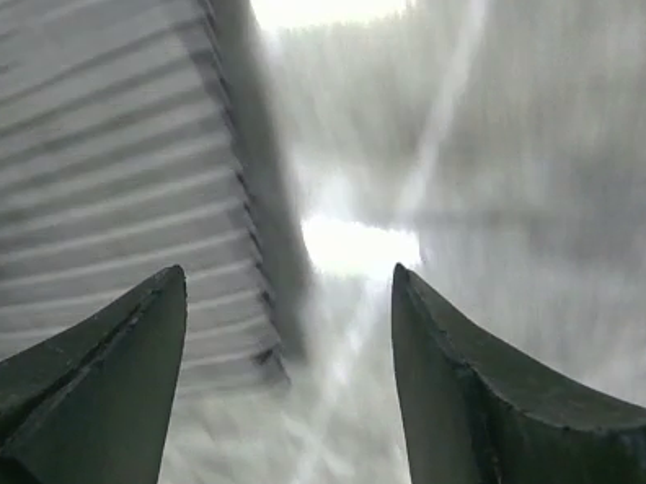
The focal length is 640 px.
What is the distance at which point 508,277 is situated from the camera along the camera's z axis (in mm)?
196

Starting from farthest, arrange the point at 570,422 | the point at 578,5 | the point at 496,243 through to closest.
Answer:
1. the point at 496,243
2. the point at 578,5
3. the point at 570,422

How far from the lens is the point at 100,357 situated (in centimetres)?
9.2

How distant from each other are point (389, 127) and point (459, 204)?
0.103 ft

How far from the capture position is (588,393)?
0.265 ft

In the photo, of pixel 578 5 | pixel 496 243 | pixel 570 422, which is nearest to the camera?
pixel 570 422

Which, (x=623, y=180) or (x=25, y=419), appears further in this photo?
(x=623, y=180)

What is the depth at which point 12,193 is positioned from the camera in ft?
0.820

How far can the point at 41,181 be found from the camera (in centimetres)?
24.3

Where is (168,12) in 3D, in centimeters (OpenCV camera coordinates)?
(-5.1, -7.6, 20.5)

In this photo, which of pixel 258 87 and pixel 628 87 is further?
pixel 258 87

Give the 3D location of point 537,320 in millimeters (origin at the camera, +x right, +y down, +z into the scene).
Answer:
(65, 23, 197)

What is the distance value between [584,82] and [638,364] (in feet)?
0.275

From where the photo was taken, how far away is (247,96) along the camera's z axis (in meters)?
0.205

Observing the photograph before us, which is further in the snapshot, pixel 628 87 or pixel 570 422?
pixel 628 87

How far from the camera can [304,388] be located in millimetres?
232

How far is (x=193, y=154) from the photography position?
218 millimetres

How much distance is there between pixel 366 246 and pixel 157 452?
0.340ft

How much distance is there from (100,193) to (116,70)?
46 mm

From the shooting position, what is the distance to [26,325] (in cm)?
26.9

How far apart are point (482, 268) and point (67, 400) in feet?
0.471

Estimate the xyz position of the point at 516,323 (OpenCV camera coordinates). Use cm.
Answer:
(5.9, 2.5, 19.9)

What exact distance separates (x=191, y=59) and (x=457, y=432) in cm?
16.3
